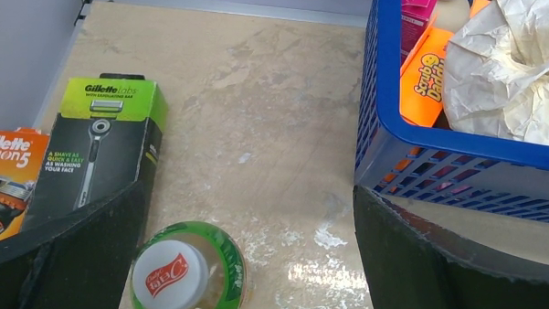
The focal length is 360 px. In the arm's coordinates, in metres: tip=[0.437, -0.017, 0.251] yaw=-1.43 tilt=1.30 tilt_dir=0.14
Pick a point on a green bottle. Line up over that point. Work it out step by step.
Green bottle: pixel (186, 282)
Spot straight below the gripper: (258, 261)
Error right in the picture ≈ -0.026 m
Error up in the picture ≈ -0.034 m
Picture right, in the arm's axes = (cos(yaw), sin(yaw)) = (cos(-1.43), sin(-1.43)) = (0.140, -0.990)
Picture up, in the arm's axes = (-sin(yaw), cos(yaw)) = (0.990, 0.140)
Move = error right · picture right + error up · picture up = -0.026 · (0.140, -0.990) + (-0.034) · (0.990, 0.140) = (-0.037, 0.021) m
Goal = tip + move = (0.437, -0.017) + (-0.037, 0.021) = (0.400, 0.004) m
Distance to move = √((-0.037)² + 0.021²) = 0.043 m
Lined up before moving (within 0.02 m)? 0.043 ≥ 0.02, so no
